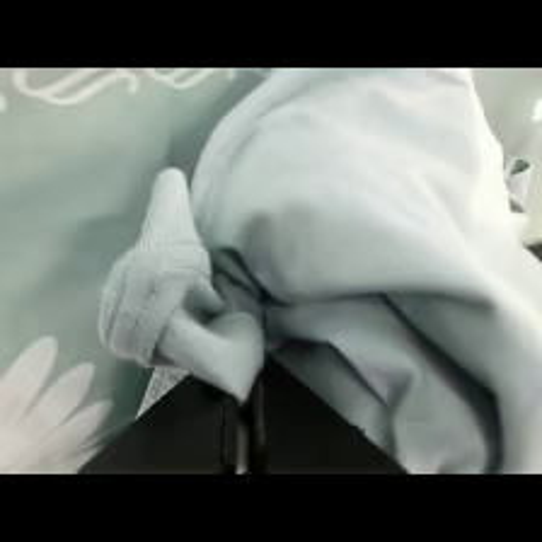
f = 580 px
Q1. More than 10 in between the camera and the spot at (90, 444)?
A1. no

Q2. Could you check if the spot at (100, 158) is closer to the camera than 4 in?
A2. no

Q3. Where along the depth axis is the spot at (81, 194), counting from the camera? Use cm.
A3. 15.2 cm

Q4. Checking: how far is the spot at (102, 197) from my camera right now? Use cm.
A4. 15.7 cm

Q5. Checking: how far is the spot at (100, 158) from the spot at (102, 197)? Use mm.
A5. 11 mm

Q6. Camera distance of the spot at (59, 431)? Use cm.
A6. 18.3 cm

